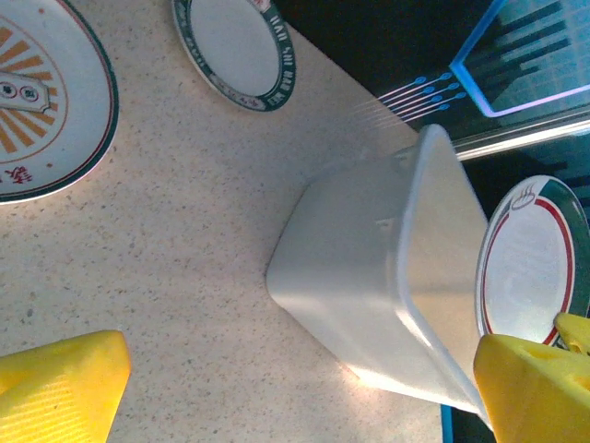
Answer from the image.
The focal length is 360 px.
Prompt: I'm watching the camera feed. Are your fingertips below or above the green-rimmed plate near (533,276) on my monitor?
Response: below

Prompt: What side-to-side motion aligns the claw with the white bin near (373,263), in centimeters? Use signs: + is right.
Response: 6.1

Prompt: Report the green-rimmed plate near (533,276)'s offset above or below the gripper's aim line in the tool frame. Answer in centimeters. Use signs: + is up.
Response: -12.4

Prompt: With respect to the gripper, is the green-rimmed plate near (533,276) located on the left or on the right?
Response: right

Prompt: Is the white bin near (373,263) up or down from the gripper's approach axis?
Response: down

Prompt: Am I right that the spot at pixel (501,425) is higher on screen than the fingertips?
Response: no

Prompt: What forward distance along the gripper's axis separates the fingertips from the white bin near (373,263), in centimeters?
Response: 18.3

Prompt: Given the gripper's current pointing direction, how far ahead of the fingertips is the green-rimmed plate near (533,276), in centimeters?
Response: 20.9

